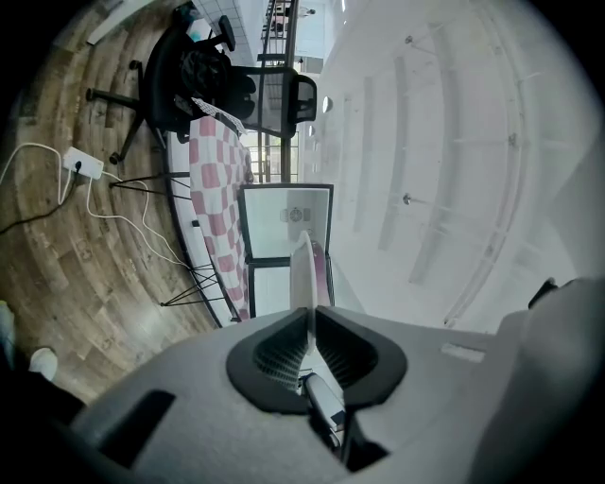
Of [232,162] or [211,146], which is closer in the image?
[211,146]

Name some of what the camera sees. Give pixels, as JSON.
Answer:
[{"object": "eggplant", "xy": [325, 269]}, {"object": "plate", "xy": [302, 269]}]

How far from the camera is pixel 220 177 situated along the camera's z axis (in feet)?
1.563

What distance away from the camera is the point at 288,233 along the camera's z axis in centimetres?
102.6

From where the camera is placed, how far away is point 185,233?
3.615ft

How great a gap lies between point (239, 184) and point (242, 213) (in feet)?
0.549

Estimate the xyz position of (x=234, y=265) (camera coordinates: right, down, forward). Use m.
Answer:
(-0.334, 0.115, 0.634)

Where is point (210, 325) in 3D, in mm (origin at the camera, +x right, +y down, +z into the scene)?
(-1248, 1118, 1515)

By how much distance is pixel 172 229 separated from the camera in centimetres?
100.5

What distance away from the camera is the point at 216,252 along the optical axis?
0.550 metres

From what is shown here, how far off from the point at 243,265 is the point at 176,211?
880 mm

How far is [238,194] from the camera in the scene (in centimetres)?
71.1

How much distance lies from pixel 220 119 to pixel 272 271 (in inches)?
29.47

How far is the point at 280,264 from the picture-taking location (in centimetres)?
79.1

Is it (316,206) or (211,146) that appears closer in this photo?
(211,146)

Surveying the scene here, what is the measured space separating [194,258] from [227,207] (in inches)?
41.78

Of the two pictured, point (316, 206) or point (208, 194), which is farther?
point (316, 206)

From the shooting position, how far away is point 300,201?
936 millimetres
